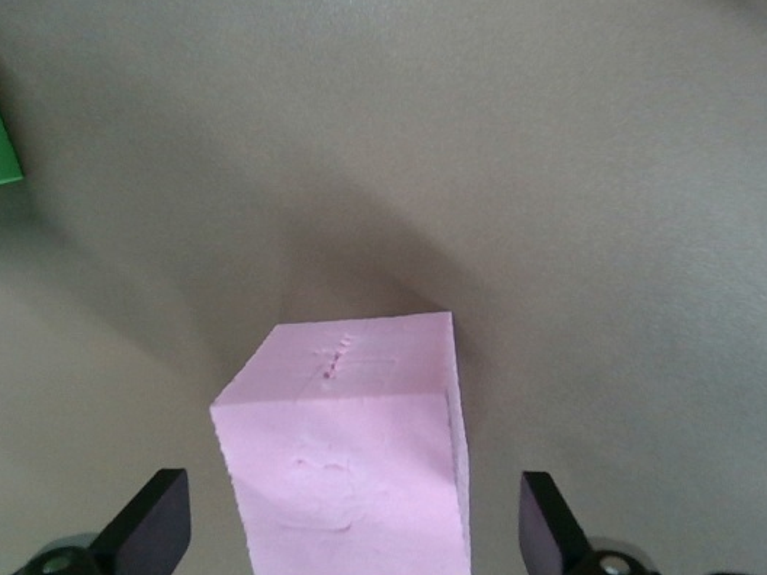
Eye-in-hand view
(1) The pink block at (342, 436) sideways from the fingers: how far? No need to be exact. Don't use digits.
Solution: left by two millimetres
